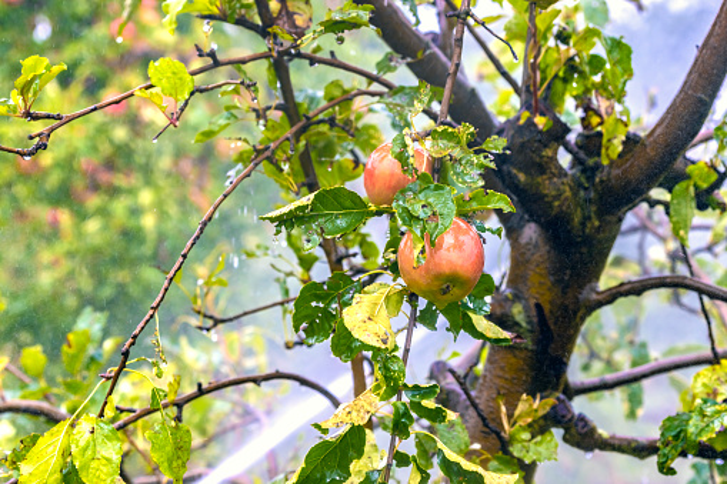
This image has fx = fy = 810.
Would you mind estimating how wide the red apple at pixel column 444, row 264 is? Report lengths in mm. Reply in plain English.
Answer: 67 millimeters, roughly.
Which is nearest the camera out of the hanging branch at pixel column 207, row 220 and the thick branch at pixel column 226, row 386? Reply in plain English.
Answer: The hanging branch is nearer.
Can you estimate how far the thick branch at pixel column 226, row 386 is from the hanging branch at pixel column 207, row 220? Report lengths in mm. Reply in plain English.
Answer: About 212 millimeters apart.
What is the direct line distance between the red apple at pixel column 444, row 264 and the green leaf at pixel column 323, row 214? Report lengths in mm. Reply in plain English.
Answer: 101 millimeters
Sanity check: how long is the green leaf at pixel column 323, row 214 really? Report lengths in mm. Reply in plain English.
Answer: 88 millimeters or so.
